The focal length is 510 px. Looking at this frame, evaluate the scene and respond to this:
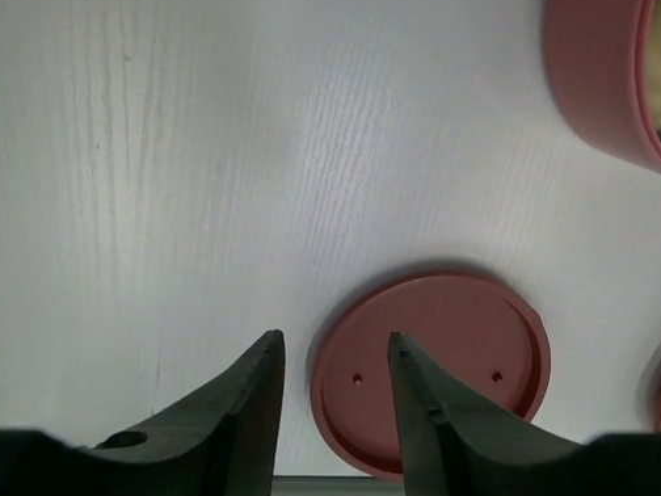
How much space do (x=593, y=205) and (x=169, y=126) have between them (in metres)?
0.224

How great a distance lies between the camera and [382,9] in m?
0.224

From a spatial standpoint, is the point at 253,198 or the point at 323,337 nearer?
the point at 253,198

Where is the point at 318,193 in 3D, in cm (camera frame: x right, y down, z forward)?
(-0.6, -2.6, 25.2)

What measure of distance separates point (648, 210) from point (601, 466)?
0.302 m

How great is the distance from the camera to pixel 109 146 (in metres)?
0.229

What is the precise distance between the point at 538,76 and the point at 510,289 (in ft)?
0.381

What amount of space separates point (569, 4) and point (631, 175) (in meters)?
0.110

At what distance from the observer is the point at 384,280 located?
27.8 centimetres

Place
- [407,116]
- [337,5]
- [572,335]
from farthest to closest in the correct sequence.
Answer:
[572,335], [407,116], [337,5]

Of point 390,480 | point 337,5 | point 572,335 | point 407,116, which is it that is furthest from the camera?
point 390,480

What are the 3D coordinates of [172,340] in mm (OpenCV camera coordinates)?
(-84, 50, 273)

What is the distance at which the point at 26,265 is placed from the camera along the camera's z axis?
0.245 m

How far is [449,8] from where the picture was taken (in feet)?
0.747

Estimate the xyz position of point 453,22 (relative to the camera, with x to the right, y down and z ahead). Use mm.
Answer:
(55, -100, 230)

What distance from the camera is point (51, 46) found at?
21.1 cm

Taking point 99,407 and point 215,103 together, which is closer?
point 215,103

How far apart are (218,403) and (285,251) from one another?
0.568 feet

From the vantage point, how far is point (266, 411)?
0.110 m

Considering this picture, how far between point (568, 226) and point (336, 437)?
7.16 inches

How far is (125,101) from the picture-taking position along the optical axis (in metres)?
0.223

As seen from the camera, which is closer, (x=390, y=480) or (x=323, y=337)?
(x=323, y=337)

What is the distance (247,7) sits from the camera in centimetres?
21.6
